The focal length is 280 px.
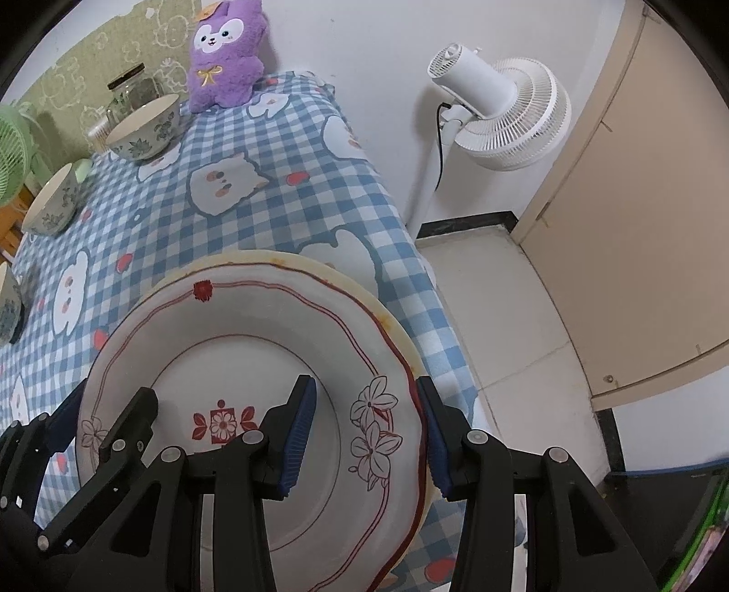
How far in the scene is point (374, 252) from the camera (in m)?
0.204

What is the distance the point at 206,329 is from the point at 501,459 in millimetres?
147

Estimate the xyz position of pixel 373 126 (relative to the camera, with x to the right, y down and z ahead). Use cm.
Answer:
(2.8, -45.3, 57.4)

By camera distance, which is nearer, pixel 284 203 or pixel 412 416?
pixel 412 416

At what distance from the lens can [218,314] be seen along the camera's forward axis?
13.5 cm

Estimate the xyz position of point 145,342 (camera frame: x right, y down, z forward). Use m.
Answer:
(-0.122, 0.017, 0.123)

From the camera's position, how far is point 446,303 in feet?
3.313

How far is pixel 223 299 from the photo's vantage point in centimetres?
13.4

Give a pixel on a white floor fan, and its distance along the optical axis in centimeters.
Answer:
(497, 114), 38.4 centimeters

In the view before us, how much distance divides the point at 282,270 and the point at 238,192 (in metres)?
0.159

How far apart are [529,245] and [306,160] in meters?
1.149

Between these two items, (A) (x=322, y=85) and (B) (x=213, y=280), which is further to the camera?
(A) (x=322, y=85)

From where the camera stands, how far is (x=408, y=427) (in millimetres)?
94

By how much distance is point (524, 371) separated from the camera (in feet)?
2.986

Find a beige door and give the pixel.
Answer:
[638,228]

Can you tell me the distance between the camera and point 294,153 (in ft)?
0.846

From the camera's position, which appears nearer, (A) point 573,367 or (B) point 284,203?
(B) point 284,203

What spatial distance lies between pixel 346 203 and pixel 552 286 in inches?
44.65

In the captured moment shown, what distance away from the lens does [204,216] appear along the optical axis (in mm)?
218
